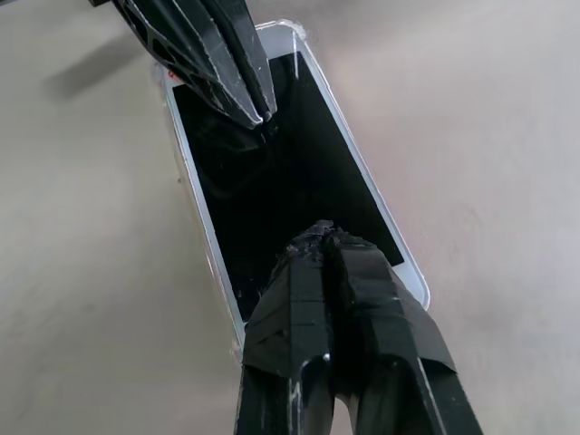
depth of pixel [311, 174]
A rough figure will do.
roughly 13 cm
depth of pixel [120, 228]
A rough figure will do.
roughly 12 cm
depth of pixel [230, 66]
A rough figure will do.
roughly 11 cm
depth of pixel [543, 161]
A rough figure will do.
roughly 13 cm
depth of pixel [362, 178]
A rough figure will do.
roughly 13 cm
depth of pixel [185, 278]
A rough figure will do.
roughly 12 cm
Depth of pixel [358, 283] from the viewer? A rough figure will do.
roughly 7 cm
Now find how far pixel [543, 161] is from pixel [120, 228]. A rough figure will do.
roughly 16 cm
